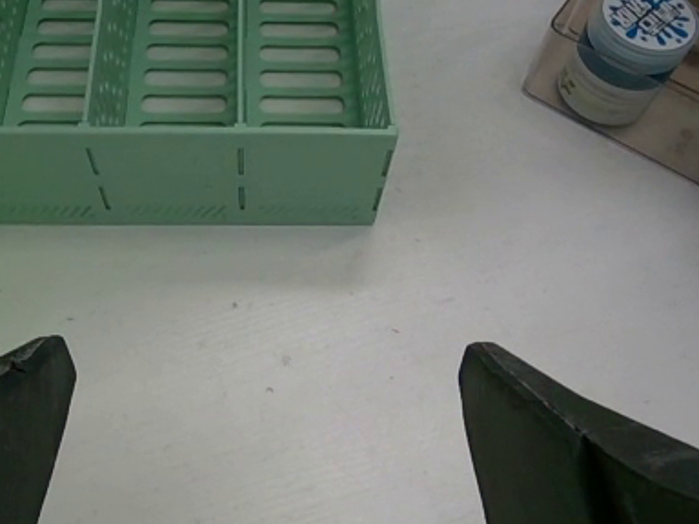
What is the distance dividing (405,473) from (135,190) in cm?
21.5

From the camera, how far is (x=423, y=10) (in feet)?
1.801

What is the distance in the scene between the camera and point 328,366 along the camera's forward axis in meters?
0.402

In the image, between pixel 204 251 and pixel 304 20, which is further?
pixel 304 20

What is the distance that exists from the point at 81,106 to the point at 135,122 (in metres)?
0.040

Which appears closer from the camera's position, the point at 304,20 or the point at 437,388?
the point at 437,388

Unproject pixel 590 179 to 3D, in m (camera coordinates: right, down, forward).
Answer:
(0.158, -0.055, 0.488)

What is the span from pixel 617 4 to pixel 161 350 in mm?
355

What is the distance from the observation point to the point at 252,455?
0.373m

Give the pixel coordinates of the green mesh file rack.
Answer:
[102,70]

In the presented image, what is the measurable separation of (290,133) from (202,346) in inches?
5.09

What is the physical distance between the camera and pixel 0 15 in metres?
0.449

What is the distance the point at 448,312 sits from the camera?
1.403ft

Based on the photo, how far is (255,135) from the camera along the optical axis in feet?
1.192

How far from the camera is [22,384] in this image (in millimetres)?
120

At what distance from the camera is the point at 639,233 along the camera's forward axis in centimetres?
47.0

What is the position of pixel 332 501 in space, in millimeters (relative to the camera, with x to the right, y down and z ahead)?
(-9, 124, 367)

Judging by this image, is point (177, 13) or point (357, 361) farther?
point (177, 13)
